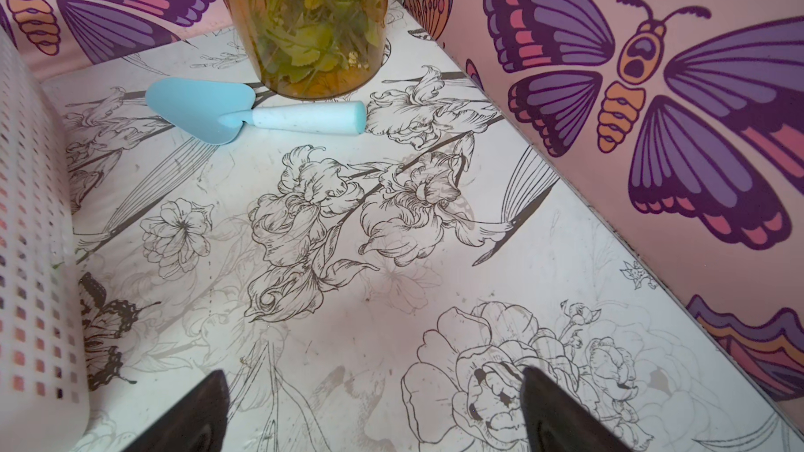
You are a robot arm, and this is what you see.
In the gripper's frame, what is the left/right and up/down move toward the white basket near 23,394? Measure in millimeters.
149 to the left; 31 down
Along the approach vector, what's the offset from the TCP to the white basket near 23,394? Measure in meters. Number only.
0.018
